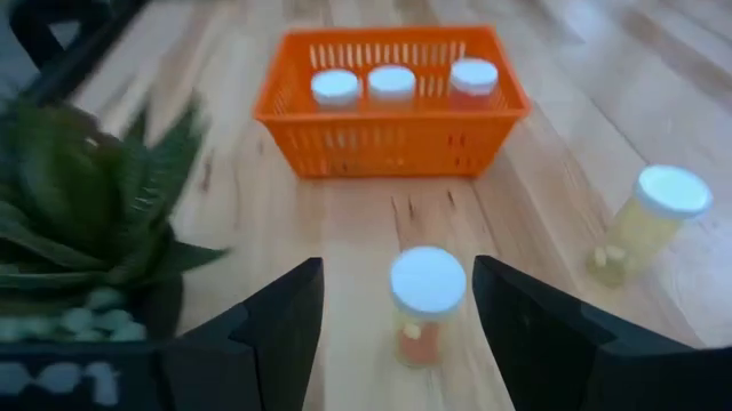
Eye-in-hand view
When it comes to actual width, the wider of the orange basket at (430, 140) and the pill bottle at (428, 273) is the orange basket.
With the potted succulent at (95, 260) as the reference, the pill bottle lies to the right in the picture.
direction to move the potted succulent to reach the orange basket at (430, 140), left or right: right
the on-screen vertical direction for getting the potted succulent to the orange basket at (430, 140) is up
